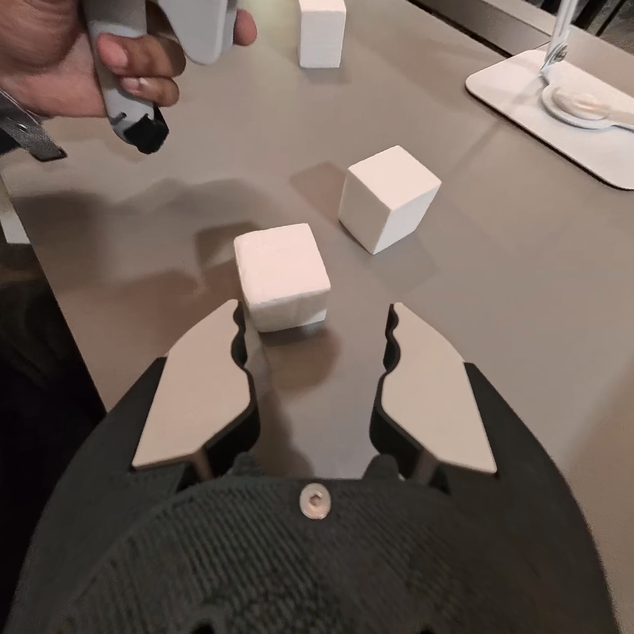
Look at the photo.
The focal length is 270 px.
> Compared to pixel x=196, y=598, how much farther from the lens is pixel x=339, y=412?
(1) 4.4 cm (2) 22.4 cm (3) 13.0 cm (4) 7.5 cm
(3)
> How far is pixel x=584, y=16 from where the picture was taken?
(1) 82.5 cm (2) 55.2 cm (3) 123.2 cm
(3)
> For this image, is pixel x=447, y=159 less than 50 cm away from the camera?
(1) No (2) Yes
(2)
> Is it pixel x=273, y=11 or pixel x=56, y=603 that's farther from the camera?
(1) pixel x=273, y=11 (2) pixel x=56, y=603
(1)
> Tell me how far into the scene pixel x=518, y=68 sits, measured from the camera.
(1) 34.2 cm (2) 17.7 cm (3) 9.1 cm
(1)
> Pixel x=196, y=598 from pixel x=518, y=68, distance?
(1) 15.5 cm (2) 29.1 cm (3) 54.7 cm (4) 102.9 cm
(3)
